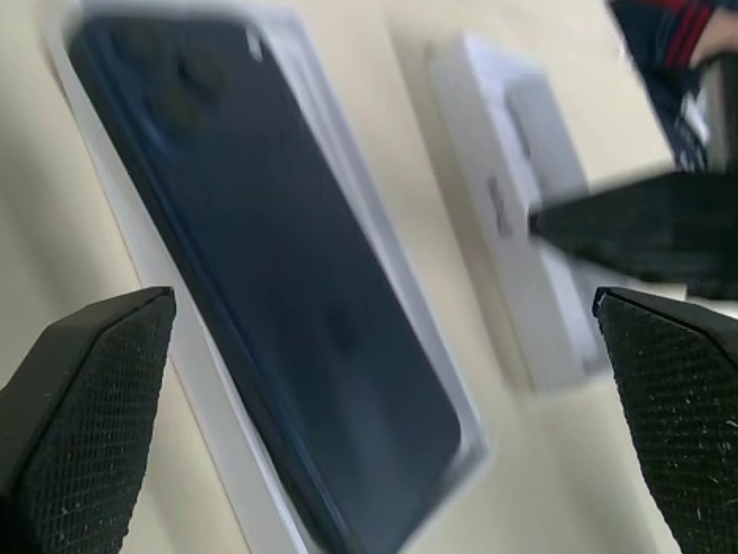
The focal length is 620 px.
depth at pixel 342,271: 18.9cm.
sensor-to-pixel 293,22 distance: 23.7cm.
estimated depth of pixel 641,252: 15.4cm.
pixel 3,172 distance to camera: 14.3cm.
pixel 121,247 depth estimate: 16.2cm.
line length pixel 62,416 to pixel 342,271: 13.0cm.
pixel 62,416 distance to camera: 6.2cm.
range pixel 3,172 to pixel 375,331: 11.0cm.
